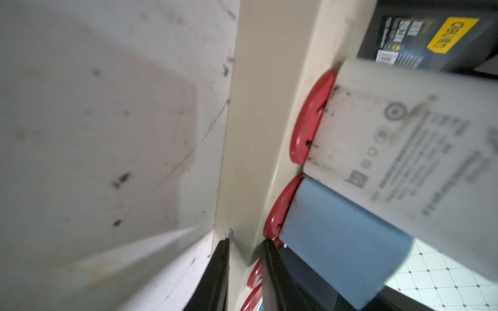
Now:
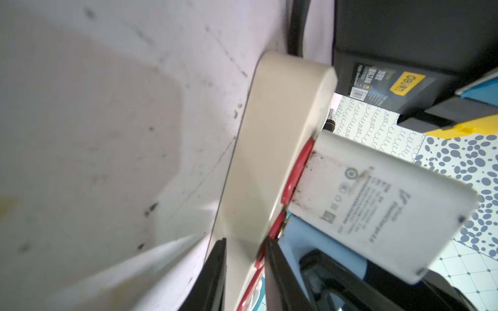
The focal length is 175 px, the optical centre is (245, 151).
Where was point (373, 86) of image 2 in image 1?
[406, 46]
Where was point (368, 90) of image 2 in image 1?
[399, 51]
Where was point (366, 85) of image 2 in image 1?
[396, 45]
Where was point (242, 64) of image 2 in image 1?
[228, 1]
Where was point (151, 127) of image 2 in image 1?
[96, 70]
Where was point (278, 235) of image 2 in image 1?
[284, 216]
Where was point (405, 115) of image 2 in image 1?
hidden
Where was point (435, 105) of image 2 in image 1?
[490, 60]
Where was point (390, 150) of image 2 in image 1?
hidden
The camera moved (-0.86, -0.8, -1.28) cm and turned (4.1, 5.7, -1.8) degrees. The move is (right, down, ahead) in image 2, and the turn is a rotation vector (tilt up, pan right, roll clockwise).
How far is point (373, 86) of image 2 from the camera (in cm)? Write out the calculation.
In image 1: (406, 46)
Lens distortion: small, but non-square pixels can throw off triangulation
Depth ≈ 20.6 cm
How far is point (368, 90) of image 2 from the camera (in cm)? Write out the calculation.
In image 1: (399, 51)
Lens distortion: small, but non-square pixels can throw off triangulation
Depth ≈ 22.0 cm
